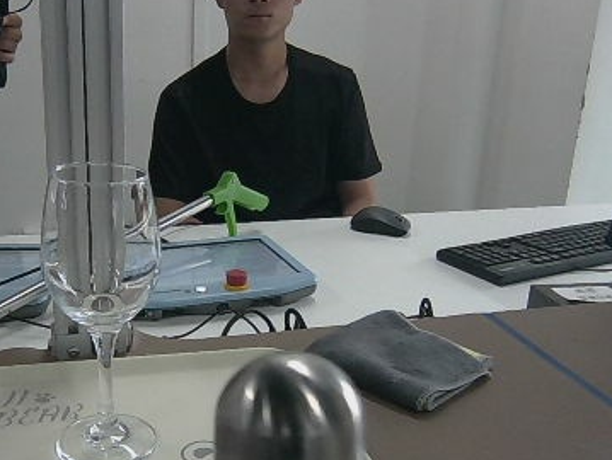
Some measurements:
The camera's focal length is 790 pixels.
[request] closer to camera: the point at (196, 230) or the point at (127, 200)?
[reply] point at (127, 200)
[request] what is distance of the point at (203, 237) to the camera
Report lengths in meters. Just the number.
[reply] 1.33
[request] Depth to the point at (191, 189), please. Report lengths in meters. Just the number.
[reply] 1.67
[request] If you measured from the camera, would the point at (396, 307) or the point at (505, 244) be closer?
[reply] point at (396, 307)
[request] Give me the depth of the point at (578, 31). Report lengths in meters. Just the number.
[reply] 2.34
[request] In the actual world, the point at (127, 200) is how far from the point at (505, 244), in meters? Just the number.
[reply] 0.99
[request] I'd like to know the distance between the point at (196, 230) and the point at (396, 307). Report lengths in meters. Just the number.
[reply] 0.40
